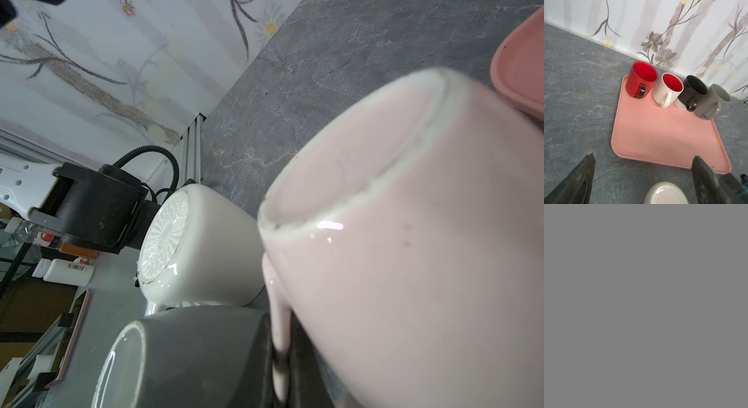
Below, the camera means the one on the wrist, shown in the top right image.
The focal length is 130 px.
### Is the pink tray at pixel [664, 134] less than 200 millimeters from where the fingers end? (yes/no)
No.

